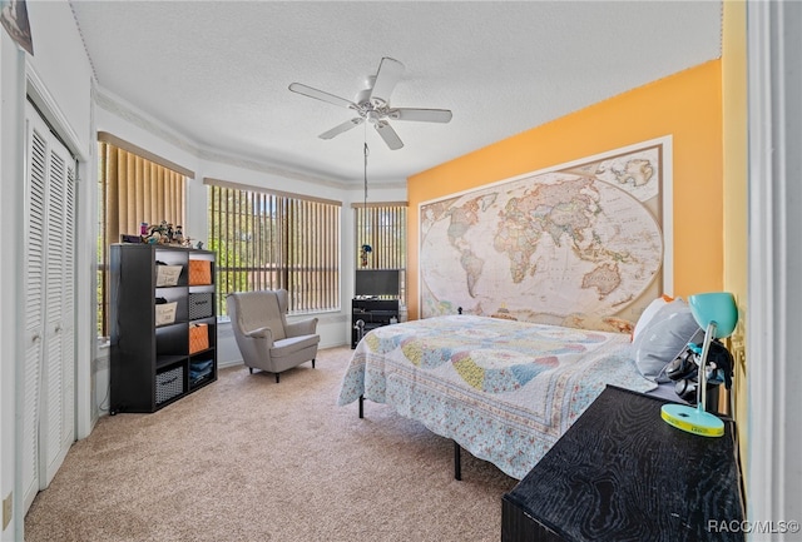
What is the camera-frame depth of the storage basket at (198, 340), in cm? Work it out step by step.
Opposite edges: (198, 323), (198, 352)
Physical size parallel to the image plane ≈ 30.8 cm
Apparent size = 352 - 323 = 29 px
Focal length ≈ 340 px
Distance = focal length · physical size / apparent size = 340 · 30.8 / 29 = 361.1 cm
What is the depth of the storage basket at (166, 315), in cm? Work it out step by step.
Opposite edges: (166, 303), (166, 324)
Physical size parallel to the image plane ≈ 20.6 cm
Apparent size = 324 - 303 = 21 px
Distance = focal length · physical size / apparent size = 340 · 20.6 / 21 = 333.5 cm
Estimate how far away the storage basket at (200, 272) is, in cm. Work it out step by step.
Opposite edges: (200, 259), (200, 285)
Physical size parallel to the image plane ≈ 27.7 cm
Apparent size = 285 - 259 = 26 px
Distance = focal length · physical size / apparent size = 340 · 27.7 / 26 = 362.2 cm
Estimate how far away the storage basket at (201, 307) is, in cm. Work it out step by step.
Opposite edges: (201, 292), (201, 318)
Physical size parallel to the image plane ≈ 28.7 cm
Apparent size = 318 - 292 = 26 px
Distance = focal length · physical size / apparent size = 340 · 28.7 / 26 = 375.3 cm
